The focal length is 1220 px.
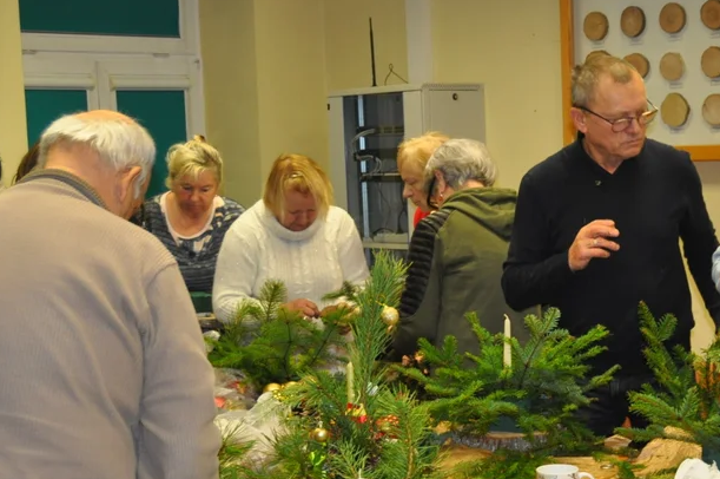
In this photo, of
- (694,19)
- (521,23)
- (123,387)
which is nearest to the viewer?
(123,387)

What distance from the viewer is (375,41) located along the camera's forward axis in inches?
274

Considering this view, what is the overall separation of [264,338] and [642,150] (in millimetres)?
1172

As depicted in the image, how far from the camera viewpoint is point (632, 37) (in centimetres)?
545

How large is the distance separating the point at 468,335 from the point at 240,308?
2.24 ft

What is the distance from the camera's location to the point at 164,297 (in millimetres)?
2024

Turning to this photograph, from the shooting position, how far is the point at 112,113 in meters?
2.28

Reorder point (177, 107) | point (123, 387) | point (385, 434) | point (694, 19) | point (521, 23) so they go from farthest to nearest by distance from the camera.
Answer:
point (177, 107) > point (521, 23) > point (694, 19) > point (385, 434) > point (123, 387)

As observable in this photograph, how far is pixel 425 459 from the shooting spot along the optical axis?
239 centimetres

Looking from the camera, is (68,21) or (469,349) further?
(68,21)

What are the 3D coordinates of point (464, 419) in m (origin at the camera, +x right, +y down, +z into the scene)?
(0.24, 0.42, 2.83)

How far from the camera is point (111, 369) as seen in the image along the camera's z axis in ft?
6.43

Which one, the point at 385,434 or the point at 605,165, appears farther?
the point at 605,165

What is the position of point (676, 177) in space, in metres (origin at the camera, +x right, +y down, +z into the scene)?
(0.87, -0.17, 3.32)

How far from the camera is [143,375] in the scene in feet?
6.65

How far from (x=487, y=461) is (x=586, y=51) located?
3392 mm

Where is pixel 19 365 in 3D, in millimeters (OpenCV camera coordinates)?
(-515, 192, 1899)

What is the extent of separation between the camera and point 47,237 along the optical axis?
77.4 inches

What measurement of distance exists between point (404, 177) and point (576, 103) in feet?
4.85

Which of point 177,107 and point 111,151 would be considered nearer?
point 111,151

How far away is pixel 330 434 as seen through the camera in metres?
2.44

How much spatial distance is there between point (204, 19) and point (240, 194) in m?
1.05

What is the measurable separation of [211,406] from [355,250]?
105 inches
